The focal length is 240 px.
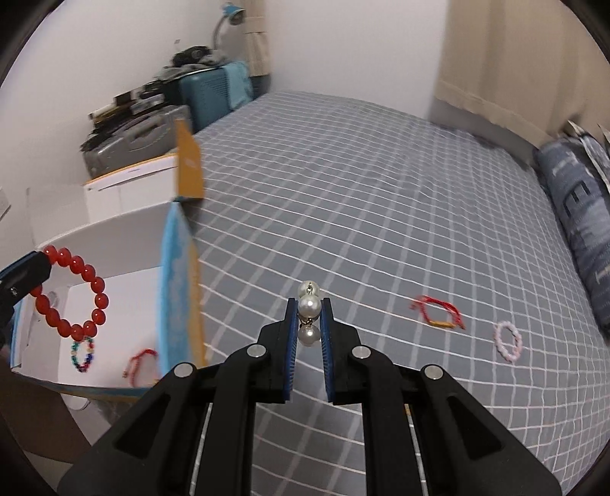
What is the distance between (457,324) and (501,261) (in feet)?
0.80

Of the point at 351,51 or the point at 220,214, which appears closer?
the point at 220,214

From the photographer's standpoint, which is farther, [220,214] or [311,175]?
[311,175]

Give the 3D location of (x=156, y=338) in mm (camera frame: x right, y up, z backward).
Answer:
(-219, -127, -262)

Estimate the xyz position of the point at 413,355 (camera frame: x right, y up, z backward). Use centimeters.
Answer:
(13.7, -14.2, -27.0)

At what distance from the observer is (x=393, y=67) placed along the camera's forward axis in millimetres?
775

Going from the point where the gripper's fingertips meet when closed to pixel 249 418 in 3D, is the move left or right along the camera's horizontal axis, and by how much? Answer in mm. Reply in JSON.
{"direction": "left", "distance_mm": 17}

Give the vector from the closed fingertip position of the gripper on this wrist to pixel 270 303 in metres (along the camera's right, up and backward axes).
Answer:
(-0.057, -0.039, -0.191)

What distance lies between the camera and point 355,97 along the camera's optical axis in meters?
0.95

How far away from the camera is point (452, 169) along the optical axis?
67.0 cm

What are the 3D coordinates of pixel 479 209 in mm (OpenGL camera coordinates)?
(481, 111, -537)

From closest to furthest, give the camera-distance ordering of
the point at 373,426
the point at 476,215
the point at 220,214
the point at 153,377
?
the point at 373,426
the point at 153,377
the point at 220,214
the point at 476,215

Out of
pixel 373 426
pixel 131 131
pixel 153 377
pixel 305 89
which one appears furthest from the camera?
pixel 305 89

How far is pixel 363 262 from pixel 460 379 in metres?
0.24

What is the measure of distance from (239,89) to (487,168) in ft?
3.77

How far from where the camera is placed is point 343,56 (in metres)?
0.82

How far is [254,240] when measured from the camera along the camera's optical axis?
0.40 metres

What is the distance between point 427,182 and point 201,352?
26.44 inches

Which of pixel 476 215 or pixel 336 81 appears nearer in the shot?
pixel 476 215

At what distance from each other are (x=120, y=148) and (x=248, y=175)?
0.50 meters

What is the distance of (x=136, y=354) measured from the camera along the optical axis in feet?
0.79

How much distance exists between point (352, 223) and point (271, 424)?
1.212 ft

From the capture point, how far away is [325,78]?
3.068 ft

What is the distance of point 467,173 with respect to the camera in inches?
26.08

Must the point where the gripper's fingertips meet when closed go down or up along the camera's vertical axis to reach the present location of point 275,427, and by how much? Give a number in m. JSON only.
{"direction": "down", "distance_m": 0.168}

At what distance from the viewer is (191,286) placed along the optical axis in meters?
0.28

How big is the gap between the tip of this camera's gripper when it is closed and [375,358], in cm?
6.3
